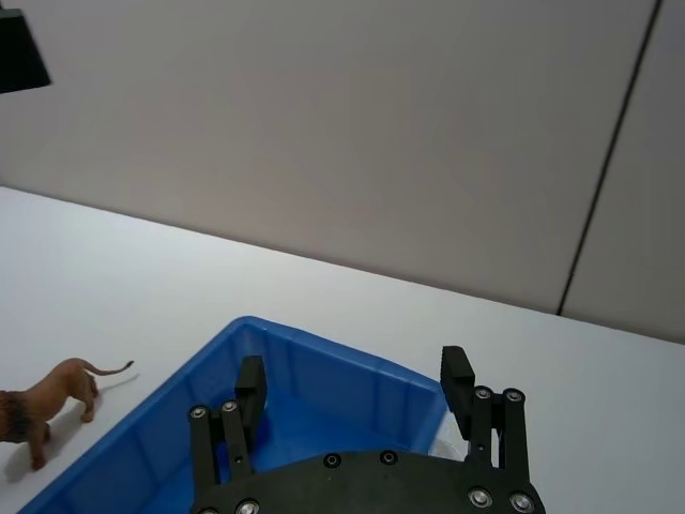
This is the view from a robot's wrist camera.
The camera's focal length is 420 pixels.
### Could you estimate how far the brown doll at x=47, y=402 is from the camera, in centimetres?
31.1cm.

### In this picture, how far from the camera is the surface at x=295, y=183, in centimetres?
About 51.7cm from the camera.

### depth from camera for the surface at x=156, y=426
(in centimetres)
Its depth is about 28.1cm.

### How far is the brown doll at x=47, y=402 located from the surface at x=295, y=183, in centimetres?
It comes to 32.9cm.

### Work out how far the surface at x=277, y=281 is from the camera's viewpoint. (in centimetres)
The surface at x=277, y=281 sits about 51.3cm away.

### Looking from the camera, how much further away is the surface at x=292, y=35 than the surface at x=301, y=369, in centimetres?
9.5cm, approximately.

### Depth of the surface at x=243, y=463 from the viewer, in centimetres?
It's roughly 12.7cm from the lens.

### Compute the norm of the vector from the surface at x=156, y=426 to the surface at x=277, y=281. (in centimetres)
I'd say 25.2cm.

